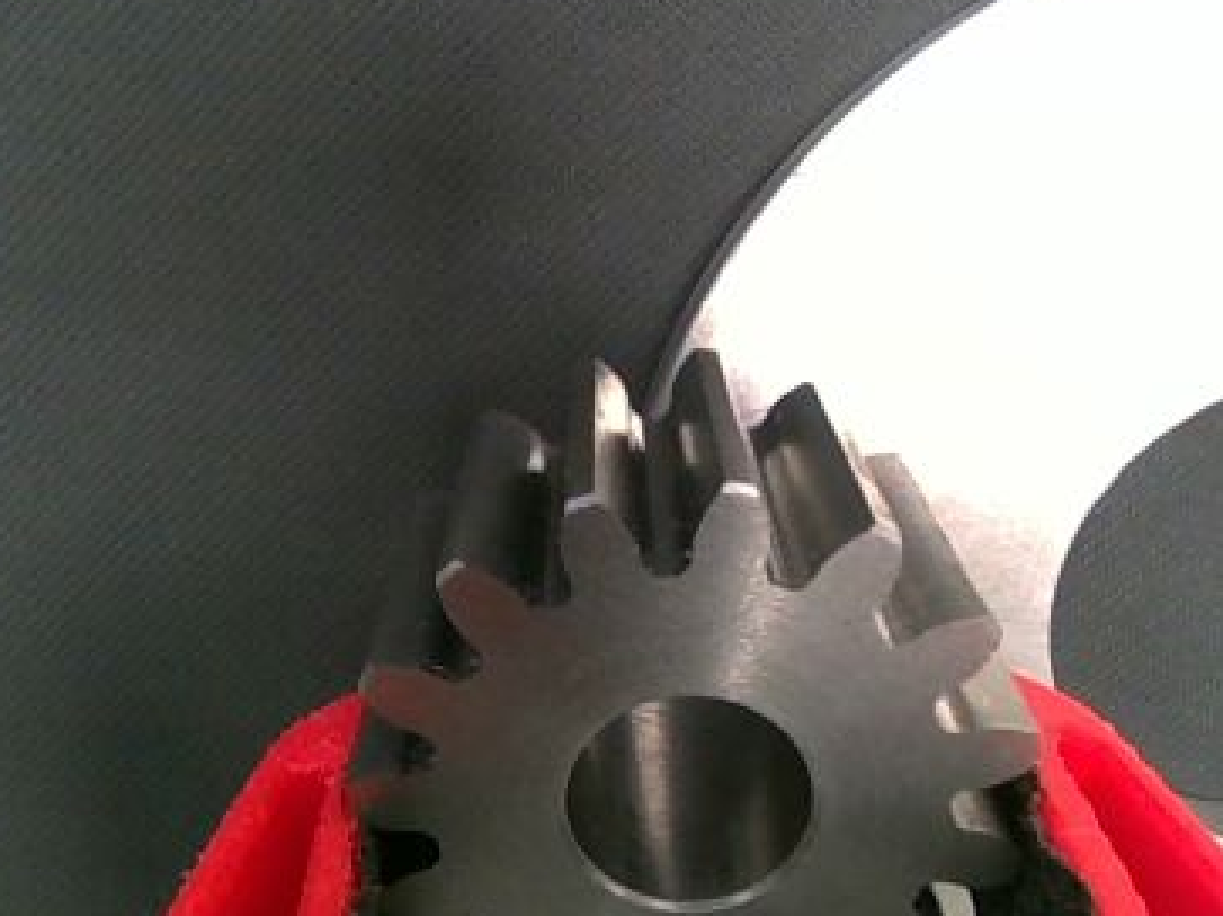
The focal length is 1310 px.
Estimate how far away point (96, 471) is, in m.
0.136
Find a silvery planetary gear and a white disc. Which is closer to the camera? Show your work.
Silvery planetary gear: pixel (687, 792), depth ≈ 8.8 cm
White disc: pixel (1157, 214), depth ≈ 11.9 cm
Comparison: 8.8 < 11.9
Closer: silvery planetary gear
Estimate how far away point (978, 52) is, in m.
0.116
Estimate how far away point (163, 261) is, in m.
0.130
